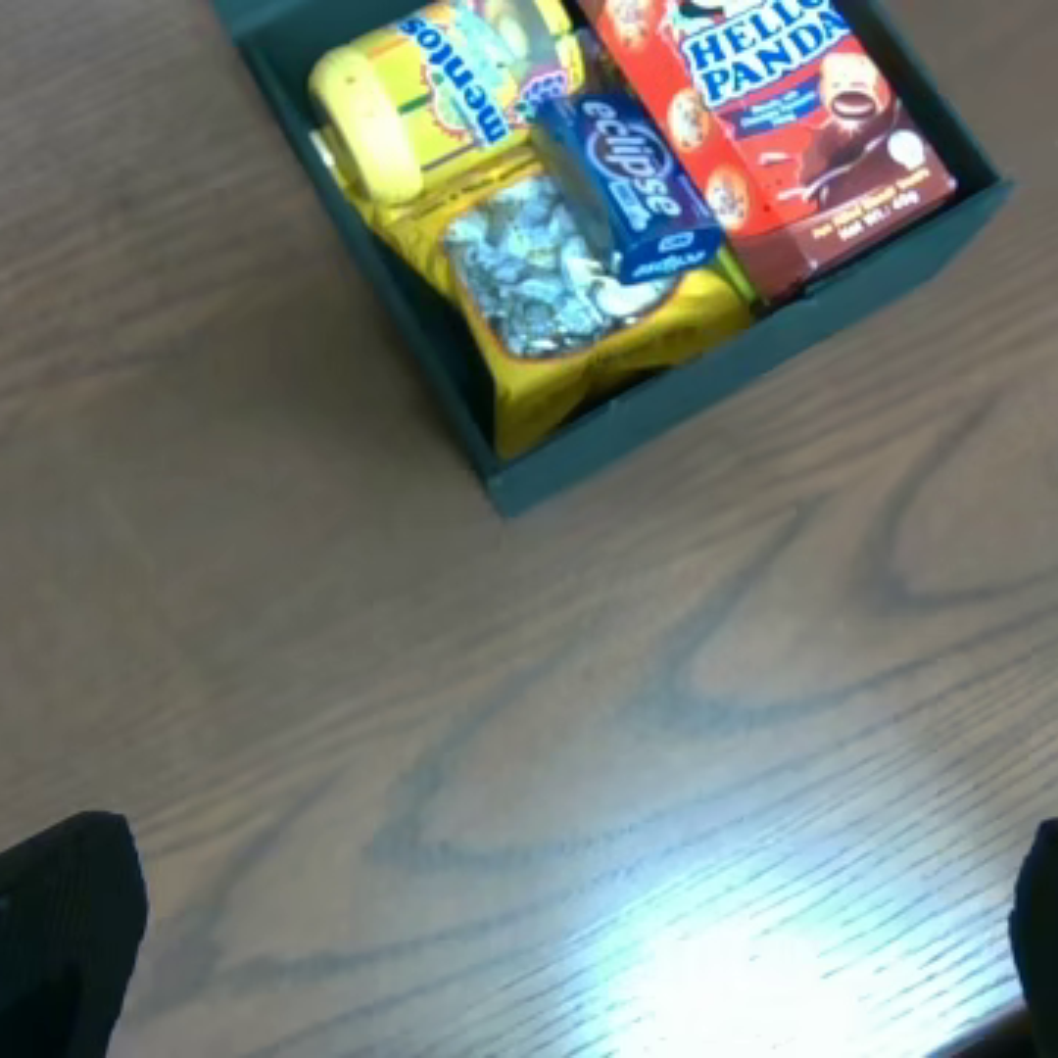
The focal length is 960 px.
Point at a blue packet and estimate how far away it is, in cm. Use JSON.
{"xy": [656, 236], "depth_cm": 32.4}
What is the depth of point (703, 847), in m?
0.356
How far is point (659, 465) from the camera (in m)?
0.378
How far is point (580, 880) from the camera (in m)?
0.355
